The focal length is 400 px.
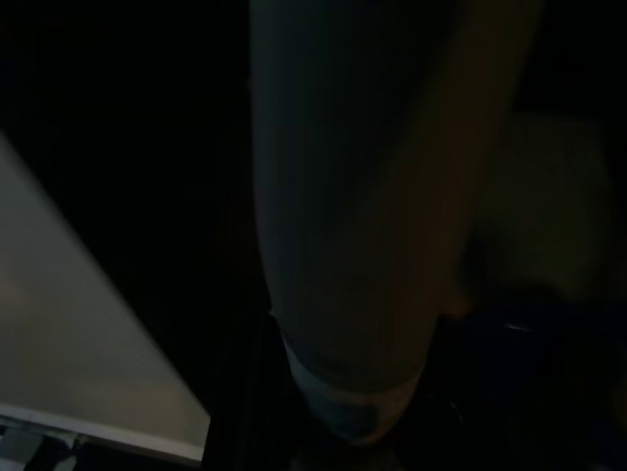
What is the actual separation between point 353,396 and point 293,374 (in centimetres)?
1.0

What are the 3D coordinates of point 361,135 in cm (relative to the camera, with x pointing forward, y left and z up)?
(4.4, -0.5, 1.1)

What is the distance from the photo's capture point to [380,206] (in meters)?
0.048

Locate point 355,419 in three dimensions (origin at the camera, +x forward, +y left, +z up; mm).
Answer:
(64, -6, -30)

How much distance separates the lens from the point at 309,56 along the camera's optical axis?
43mm

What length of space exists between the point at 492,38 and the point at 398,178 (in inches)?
0.67

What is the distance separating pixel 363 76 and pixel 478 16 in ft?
0.041

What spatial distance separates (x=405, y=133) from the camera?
0.043m

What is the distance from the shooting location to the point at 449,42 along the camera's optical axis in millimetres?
40

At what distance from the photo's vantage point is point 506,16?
0.040m

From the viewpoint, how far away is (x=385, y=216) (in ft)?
0.157

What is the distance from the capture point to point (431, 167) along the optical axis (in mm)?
45

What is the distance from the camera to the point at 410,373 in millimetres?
61

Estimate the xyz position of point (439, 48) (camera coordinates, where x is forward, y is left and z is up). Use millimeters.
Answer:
(40, -12, 19)

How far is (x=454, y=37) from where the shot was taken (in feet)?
0.129
